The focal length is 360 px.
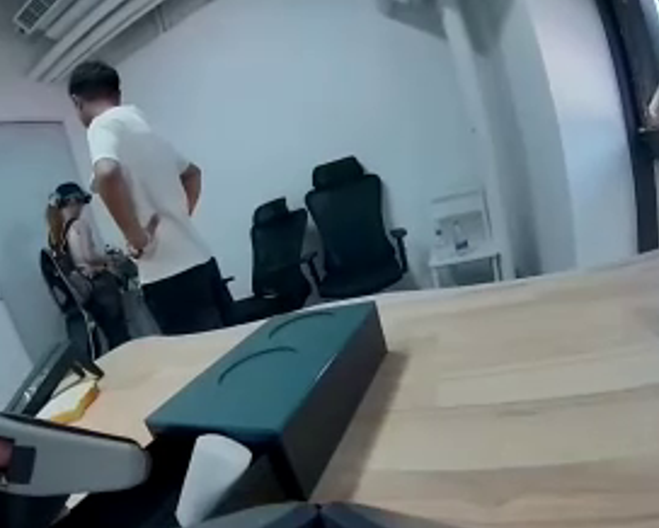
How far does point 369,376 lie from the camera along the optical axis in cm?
37.3

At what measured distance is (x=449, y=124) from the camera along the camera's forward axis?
230.9 cm

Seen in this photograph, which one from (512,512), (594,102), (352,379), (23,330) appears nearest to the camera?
(512,512)

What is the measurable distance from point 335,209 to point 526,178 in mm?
1194

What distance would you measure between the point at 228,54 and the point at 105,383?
2.645m

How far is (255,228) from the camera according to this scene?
104.28 inches

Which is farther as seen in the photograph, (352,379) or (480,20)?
(480,20)

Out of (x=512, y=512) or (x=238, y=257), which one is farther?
(x=238, y=257)

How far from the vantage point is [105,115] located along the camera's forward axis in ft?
3.495

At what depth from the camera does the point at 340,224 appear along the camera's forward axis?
246.0cm

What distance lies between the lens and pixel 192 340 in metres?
0.765

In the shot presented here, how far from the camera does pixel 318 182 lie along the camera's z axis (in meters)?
2.494

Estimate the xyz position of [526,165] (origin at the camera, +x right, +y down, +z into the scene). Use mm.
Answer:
(1082, -567, 1899)

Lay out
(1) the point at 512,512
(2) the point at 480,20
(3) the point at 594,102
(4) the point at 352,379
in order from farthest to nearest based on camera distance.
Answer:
(2) the point at 480,20 → (3) the point at 594,102 → (4) the point at 352,379 → (1) the point at 512,512

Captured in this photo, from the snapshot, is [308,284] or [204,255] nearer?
[204,255]

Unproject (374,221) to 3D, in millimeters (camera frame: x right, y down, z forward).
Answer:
(294, -282, 2417)

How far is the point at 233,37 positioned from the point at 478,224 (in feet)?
7.159

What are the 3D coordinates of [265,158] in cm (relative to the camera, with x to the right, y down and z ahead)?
(-46.6, -78.1, 267.1)

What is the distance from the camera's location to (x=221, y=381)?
1.066 feet

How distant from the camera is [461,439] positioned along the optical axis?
9.91 inches

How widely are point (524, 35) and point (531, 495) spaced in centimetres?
164.7

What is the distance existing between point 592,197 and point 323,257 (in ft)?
5.616

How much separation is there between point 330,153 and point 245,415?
2.466 metres
